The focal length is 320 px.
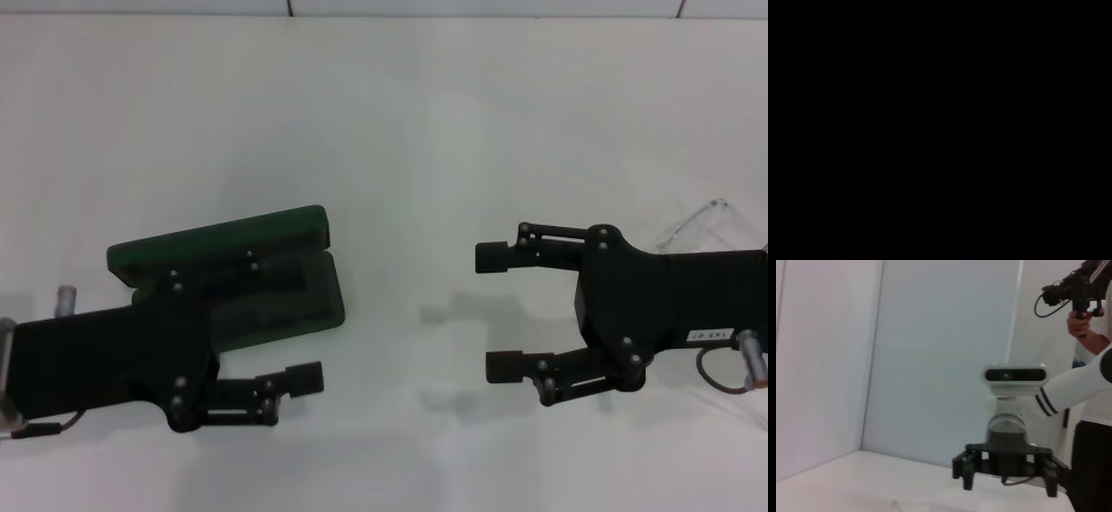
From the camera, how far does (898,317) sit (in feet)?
3.024

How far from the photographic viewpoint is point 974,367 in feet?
2.885

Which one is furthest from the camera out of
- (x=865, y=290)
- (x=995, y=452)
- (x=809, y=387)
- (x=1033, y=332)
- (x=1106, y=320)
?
(x=1033, y=332)

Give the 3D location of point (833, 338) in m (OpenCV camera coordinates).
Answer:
(-0.241, -0.112, 0.726)

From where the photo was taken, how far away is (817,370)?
685 mm

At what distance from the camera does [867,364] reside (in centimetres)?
90.2

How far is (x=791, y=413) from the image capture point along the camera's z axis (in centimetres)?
63.2

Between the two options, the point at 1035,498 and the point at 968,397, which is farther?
the point at 968,397

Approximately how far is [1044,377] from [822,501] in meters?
0.442

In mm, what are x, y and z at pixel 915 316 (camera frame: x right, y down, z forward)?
(-71, -202, 911)

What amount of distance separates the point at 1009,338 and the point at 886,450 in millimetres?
476

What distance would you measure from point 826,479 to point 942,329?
19.05 inches

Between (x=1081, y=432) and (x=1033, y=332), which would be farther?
(x=1033, y=332)

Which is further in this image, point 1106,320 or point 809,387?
point 1106,320

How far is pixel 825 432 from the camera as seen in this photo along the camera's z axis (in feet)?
2.484

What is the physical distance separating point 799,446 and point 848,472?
0.453ft

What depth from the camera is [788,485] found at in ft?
2.060

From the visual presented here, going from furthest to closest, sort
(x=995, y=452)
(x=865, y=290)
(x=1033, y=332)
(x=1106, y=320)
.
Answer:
(x=1033, y=332), (x=1106, y=320), (x=865, y=290), (x=995, y=452)

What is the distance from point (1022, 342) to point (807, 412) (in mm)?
1346

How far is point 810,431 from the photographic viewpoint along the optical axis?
0.699 meters

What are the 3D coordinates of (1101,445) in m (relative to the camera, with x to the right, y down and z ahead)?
(0.533, 0.193, 1.071)

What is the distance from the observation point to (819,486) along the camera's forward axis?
650mm

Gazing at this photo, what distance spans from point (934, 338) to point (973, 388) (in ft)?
0.588
